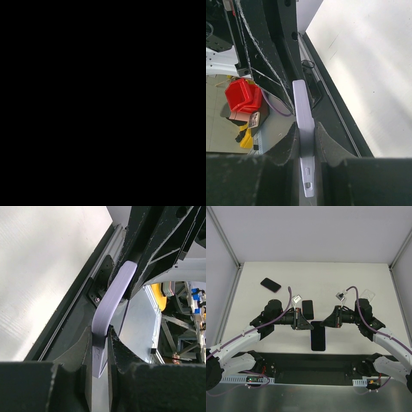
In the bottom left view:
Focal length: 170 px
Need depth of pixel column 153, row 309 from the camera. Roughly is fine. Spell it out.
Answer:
ninety-three centimetres
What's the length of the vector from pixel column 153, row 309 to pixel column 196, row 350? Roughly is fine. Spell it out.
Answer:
two hundred eighty-nine centimetres
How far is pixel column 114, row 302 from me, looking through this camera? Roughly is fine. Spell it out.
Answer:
twelve centimetres
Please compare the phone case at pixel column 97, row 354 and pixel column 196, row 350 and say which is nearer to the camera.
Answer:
the phone case at pixel column 97, row 354
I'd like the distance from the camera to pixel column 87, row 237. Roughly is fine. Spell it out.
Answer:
forty-nine centimetres
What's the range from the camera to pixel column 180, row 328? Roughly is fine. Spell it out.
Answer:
three hundred sixty-three centimetres
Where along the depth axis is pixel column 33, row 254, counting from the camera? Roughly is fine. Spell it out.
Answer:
thirty-three centimetres
